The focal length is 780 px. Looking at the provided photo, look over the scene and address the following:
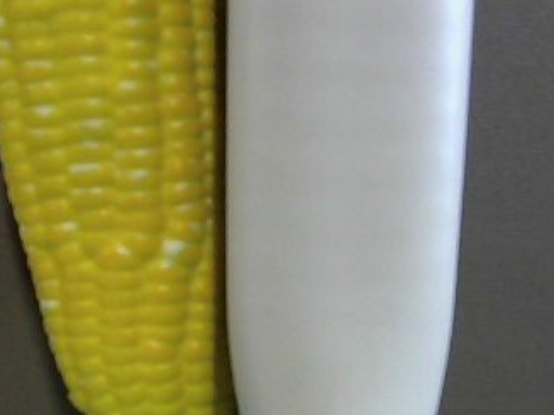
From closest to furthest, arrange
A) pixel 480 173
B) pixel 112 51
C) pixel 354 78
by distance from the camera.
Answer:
1. pixel 354 78
2. pixel 112 51
3. pixel 480 173

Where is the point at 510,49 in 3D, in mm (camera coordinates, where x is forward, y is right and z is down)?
(183, 53, -36)

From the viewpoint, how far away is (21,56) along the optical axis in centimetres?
13.9

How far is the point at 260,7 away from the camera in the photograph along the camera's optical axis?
4.78 inches

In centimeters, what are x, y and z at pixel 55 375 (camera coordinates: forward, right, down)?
(19.0, -5.5, 4.1)

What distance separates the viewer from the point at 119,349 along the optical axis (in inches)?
5.62

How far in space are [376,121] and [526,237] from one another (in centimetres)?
8.4

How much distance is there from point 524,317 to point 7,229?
126mm

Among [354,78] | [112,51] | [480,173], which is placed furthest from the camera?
[480,173]

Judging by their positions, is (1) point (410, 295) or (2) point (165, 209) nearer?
(1) point (410, 295)

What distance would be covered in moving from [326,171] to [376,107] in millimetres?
12

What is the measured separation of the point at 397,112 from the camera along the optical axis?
117 mm

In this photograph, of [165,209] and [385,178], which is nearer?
[385,178]

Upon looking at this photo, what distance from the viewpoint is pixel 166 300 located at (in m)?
0.141

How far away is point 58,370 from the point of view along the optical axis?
0.623 ft

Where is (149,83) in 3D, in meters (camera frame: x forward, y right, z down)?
(0.137, -0.022, -0.021)

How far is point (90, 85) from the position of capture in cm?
13.7

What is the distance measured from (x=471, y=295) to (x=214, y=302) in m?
0.072

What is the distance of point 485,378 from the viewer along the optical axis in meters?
0.188

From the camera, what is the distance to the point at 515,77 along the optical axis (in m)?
0.183

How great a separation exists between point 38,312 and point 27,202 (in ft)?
0.177

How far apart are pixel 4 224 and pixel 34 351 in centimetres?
3.2
